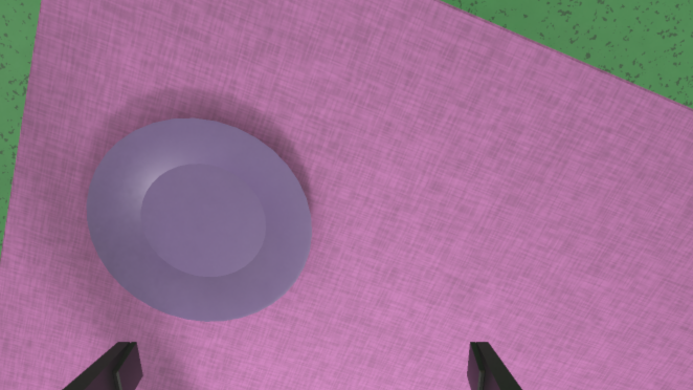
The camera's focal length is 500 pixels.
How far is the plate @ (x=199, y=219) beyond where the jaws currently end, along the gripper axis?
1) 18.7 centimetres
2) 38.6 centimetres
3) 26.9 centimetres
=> 3)
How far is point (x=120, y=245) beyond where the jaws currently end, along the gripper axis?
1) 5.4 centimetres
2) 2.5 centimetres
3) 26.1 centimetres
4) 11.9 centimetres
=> 3)
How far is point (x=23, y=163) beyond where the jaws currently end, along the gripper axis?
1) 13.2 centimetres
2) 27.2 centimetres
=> 2)
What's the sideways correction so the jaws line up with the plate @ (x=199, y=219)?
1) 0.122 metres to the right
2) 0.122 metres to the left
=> 2)
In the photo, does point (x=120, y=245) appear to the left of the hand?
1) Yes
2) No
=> 1)
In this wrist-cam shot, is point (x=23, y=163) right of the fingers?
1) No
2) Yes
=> 1)
